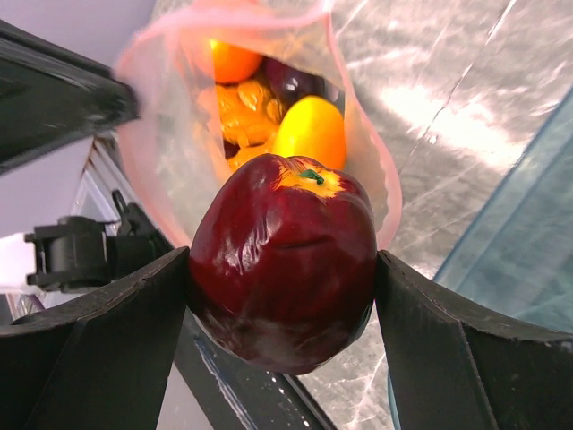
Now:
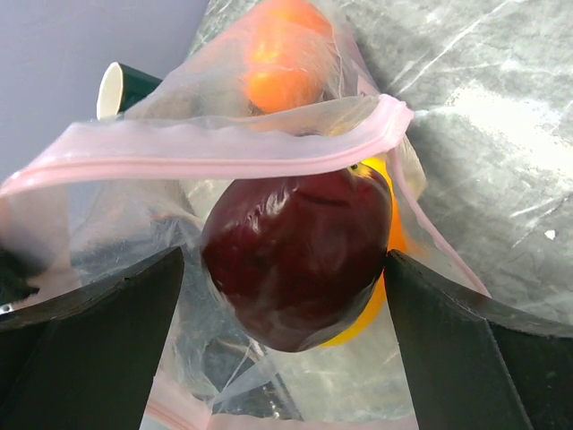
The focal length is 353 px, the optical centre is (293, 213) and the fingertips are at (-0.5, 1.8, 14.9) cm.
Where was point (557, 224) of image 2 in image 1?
[436, 131]
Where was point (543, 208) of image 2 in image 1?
[426, 122]
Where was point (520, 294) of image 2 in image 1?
[419, 188]
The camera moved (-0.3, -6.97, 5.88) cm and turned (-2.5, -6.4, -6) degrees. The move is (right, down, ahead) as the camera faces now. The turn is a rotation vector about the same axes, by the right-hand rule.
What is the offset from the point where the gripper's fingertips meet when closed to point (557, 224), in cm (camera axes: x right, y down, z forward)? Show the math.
Match in image 1: (436, 131)
Lens distortion: small
Without the rotation = (436, 131) rotated by (2.5, 6.4, 6) degrees = (495, 128)
Parallax in y = 128 − 224 = -96 px
Pixels from centre = 128 − 213 = -85 px
Depth = (focal length × move down − pixels from centre × move ahead) ÷ parallax = (353 × (-6.97) − (-85) × 5.88) ÷ (-96) = (-2460.41 − (-499.8)) ÷ (-96) = -1960.61 ÷ (-96) = 20.4 cm
Right of the camera ≈ 15.5 cm
Down from the camera ≈ 0.7 cm
Offset = (right, down, depth) − fingertips = (15.5, 0.7, 20.4) − (-0.5, 1.8, 14.9) = (16.0, -1.1, 5.5) cm
Between the fingers? no
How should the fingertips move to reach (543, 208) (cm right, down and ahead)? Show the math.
Match in image 1: (426, 122)
Lens distortion: small
Without the rotation = (426, 122) rotated by (2.5, 6.4, 6) degrees = (486, 118)
Parallax in y = 118 − 208 = -90 px
Pixels from centre = 118 − 213 = -95 px
Depth = (focal length × move down − pixels from centre × move ahead) ÷ parallax = (353 × (-6.97) − (-95) × 5.88) ÷ (-90) = (-2460.41 − (-558.6)) ÷ (-90) = -1901.81 ÷ (-90) = 21.1 cm
Right of the camera ≈ 15.1 cm
Down from the camera ≈ -0.3 cm
Offset = (right, down, depth) − fingertips = (15.1, -0.3, 21.1) − (-0.5, 1.8, 14.9) = (15.6, -2.1, 6.2) cm
Between the fingers? no
